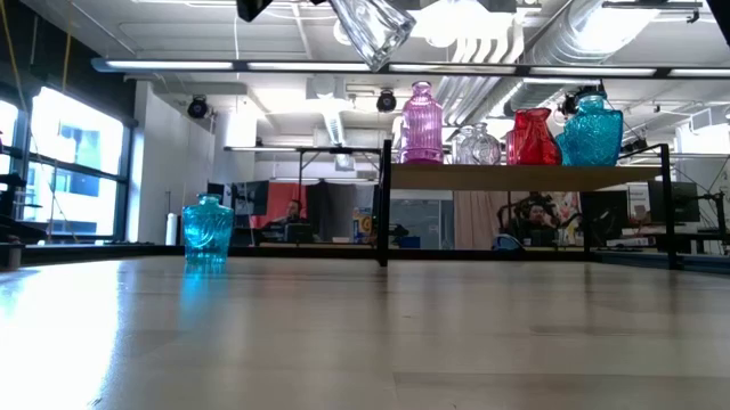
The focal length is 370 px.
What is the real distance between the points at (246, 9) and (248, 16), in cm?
1.0
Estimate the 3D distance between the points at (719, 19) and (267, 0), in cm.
50.6
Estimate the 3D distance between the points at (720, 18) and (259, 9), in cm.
51.1
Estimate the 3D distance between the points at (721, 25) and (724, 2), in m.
0.02
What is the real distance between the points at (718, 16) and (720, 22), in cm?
0.6
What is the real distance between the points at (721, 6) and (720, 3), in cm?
0.3
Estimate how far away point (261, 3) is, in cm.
46.7
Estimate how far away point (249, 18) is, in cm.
45.3
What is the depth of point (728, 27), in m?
0.39
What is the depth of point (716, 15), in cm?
39.0
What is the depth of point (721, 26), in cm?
39.0
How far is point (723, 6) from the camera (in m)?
0.38
